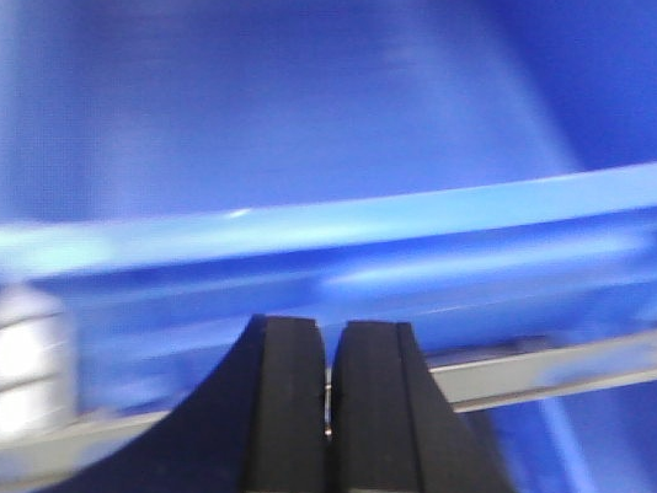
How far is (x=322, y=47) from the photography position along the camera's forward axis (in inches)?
17.39

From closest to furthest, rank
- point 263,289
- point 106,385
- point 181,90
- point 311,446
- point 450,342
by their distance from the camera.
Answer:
point 311,446 < point 263,289 < point 106,385 < point 450,342 < point 181,90

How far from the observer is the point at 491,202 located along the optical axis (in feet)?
0.674

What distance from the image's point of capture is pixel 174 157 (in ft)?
1.242

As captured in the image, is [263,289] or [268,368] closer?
[268,368]

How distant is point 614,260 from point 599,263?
1.8 centimetres

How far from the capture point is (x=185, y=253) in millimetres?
207

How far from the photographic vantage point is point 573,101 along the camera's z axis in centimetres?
37.3

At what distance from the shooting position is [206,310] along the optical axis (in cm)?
25.8

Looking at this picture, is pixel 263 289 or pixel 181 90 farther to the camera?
pixel 181 90

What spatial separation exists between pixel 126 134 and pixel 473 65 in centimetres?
24.9

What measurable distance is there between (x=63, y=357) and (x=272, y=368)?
21.0 cm

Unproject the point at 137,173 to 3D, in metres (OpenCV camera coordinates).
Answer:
(-0.126, -0.048, 0.397)

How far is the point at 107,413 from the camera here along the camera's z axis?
308 mm

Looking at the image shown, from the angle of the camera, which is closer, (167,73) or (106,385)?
(106,385)

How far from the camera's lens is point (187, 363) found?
11.76 inches

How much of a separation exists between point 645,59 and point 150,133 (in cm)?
30.5

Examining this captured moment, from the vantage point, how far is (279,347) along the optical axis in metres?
0.108

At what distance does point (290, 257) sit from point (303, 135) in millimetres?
188

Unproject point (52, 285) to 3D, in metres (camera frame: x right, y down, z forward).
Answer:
(-0.095, 0.014, 0.208)

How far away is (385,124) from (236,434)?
1.131ft

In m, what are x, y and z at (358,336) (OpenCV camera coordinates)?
(0.006, 0.017, 0.113)

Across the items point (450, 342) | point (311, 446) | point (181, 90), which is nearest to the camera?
point (311, 446)
